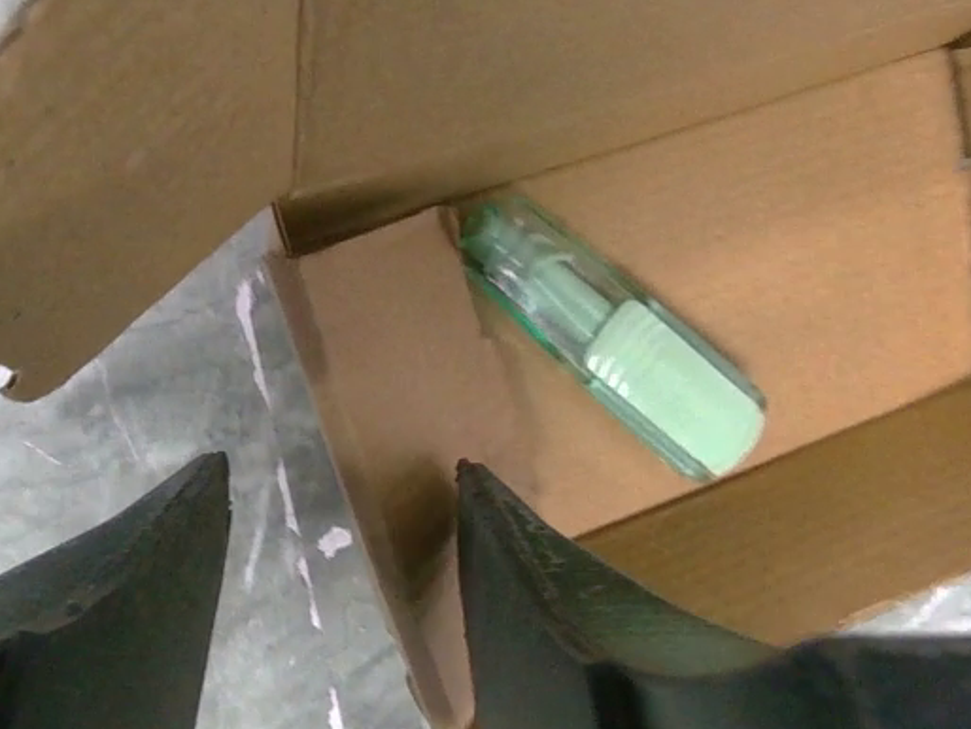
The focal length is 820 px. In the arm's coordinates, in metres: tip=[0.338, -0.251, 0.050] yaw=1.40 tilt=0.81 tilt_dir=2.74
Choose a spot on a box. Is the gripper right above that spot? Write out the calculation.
Box: pixel (886, 199)
Going straight down, the gripper lands at: (342, 474)
Error right in the image ≈ 0.147 m
Error up in the image ≈ 0.059 m
Image right, in the arm's axes = (cos(yaw), sin(yaw)) = (cos(1.40), sin(1.40)) = (0.170, 0.985)
Image up, in the arm's axes = (-sin(yaw), cos(yaw)) = (-0.985, 0.170)
Move = error right × image right + error up × image up = 0.147 × (0.170, 0.985) + 0.059 × (-0.985, 0.170) = (-0.033, 0.155) m
New position = tip + move = (0.338, -0.251) + (-0.033, 0.155) = (0.305, -0.096) m
Distance to move = √((-0.033)² + 0.155²) = 0.158 m
Lined up (within 0.02 m)? 0.158 ≥ 0.02, so no
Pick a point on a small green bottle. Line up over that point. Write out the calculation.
Small green bottle: pixel (664, 382)
Going straight down, the gripper lands at: (342, 474)
Error right in the image ≈ 0.077 m
Error up in the image ≈ 0.014 m
Image right, in the arm's axes = (cos(yaw), sin(yaw)) = (cos(1.40), sin(1.40)) = (0.170, 0.985)
Image up, in the arm's axes = (-sin(yaw), cos(yaw)) = (-0.985, 0.170)
Move = error right × image right + error up × image up = 0.077 × (0.170, 0.985) + 0.014 × (-0.985, 0.170) = (-0.001, 0.078) m
New position = tip + move = (0.338, -0.251) + (-0.001, 0.078) = (0.337, -0.173) m
Distance to move = √((-0.001)² + 0.078²) = 0.078 m
Lined up already (within 0.02 m)? 0.078 ≥ 0.02, so no
